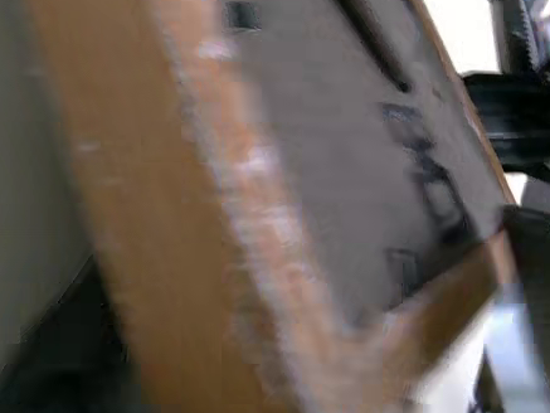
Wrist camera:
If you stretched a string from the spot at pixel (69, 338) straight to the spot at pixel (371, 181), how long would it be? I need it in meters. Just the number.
0.048
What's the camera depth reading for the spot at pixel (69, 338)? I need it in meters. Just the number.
0.065
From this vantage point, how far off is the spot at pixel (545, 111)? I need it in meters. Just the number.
0.184
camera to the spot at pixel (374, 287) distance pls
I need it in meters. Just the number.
0.064
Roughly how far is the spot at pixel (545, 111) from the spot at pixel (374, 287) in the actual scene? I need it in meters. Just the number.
0.158
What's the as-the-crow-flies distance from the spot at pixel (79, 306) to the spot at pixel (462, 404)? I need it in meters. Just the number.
0.188
